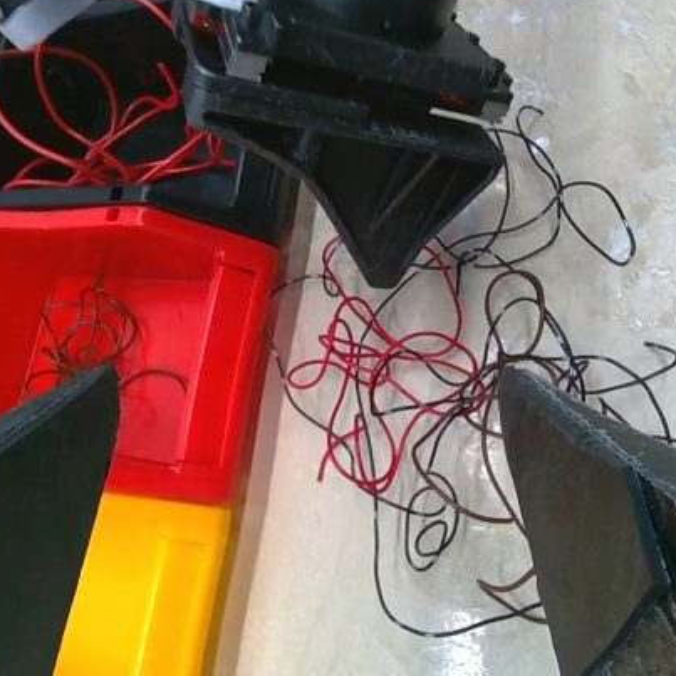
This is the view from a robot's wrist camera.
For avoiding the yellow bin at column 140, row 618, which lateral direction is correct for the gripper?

Right.

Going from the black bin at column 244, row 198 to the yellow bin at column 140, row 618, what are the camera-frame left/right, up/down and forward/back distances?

Left: 3.7 cm, down: 17.9 cm, back: 4.4 cm.

